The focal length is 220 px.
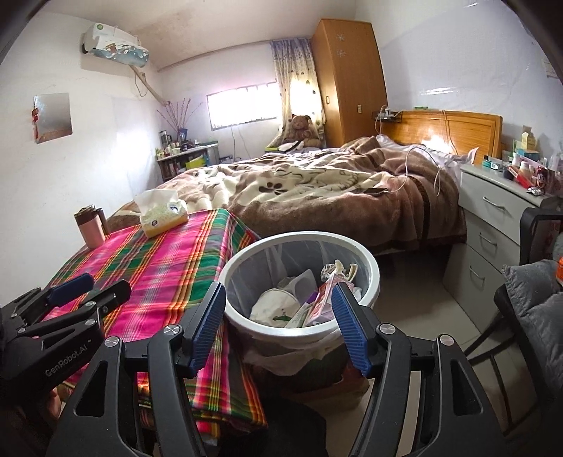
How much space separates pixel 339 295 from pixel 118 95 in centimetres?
259.3

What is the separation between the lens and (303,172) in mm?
960

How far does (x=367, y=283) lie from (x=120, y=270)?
1.609ft

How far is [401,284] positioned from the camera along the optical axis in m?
0.88

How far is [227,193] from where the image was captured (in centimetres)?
94.9

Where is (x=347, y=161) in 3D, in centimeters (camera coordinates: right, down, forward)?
(41.7, -41.6, 116.1)

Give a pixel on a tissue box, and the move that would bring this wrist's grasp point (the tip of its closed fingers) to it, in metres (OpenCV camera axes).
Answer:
(163, 214), offset (-0.301, -0.086, 0.398)

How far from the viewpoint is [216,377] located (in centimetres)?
18.0

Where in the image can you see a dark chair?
[527,309]

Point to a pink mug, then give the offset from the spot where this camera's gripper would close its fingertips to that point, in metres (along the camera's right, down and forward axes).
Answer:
(90, 229), offset (-0.591, -0.050, 0.377)

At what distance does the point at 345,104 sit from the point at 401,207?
162.8 centimetres

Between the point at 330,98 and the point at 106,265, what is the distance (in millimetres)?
2409

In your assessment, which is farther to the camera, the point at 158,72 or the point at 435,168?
the point at 158,72

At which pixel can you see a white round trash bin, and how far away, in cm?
(242, 262), 38.0 cm

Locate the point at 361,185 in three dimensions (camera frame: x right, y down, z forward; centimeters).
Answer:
(36.4, -20.4, 85.8)

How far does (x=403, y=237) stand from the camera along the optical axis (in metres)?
0.69

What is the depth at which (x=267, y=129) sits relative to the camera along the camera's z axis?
8.646 ft

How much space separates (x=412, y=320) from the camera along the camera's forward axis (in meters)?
0.70

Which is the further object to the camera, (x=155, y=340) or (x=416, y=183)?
(x=416, y=183)

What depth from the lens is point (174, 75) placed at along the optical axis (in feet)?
7.19

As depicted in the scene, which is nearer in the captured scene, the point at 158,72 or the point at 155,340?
the point at 155,340
